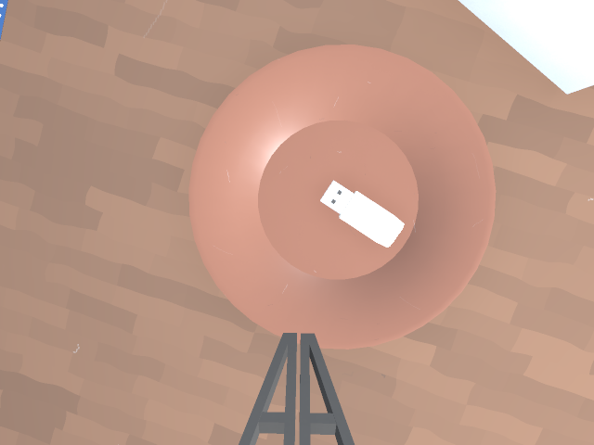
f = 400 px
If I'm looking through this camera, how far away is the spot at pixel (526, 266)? 20.2 centimeters
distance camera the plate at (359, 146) 19.8 centimeters
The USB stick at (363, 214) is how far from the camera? 19.2 centimeters
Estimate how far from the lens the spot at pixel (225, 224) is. 20.0 centimeters
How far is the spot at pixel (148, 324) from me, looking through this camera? 22.3 centimeters
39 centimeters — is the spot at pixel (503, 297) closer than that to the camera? yes
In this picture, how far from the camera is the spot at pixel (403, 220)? 20.0 centimeters
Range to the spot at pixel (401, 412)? 21.6 centimeters
